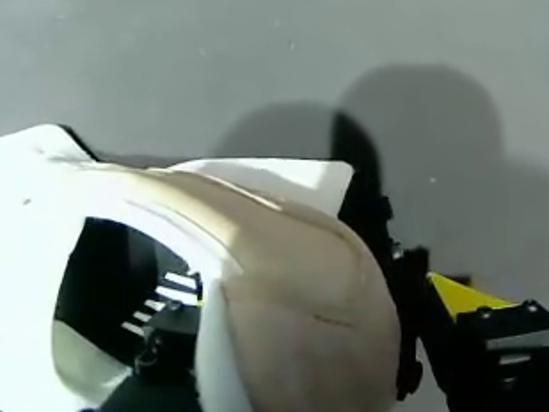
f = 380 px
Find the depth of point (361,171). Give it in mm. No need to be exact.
~150 mm
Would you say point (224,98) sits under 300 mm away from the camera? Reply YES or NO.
YES
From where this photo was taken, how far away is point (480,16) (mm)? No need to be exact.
~129 mm
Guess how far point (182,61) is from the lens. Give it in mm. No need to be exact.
~163 mm
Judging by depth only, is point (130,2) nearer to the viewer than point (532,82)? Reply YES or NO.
NO
